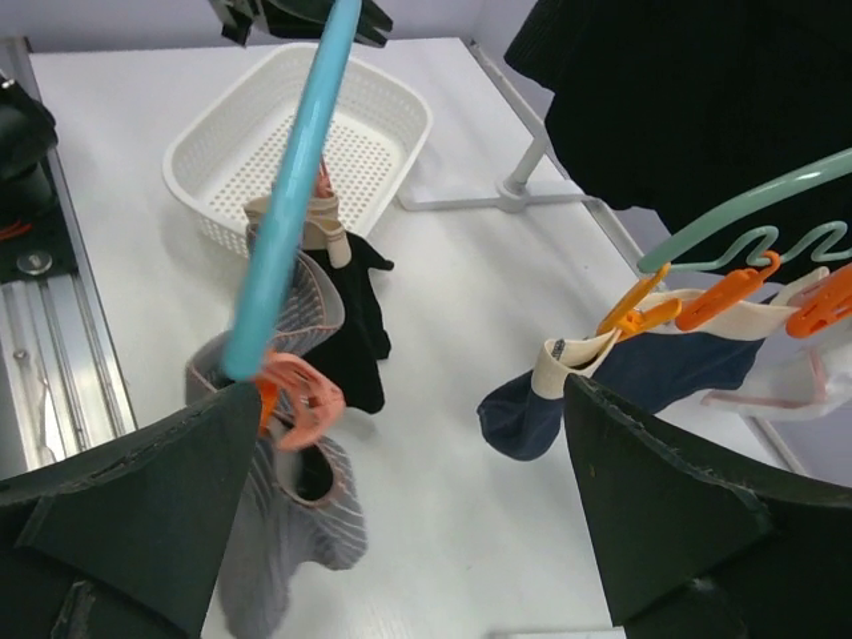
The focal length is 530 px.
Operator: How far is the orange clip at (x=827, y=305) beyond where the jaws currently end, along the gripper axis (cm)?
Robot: 16
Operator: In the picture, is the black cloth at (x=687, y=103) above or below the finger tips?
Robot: above
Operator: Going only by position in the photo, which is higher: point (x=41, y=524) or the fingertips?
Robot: the fingertips
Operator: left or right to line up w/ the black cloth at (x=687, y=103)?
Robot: right
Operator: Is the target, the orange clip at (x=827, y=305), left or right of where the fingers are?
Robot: right
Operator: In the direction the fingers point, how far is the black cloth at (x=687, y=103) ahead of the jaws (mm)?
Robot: 336
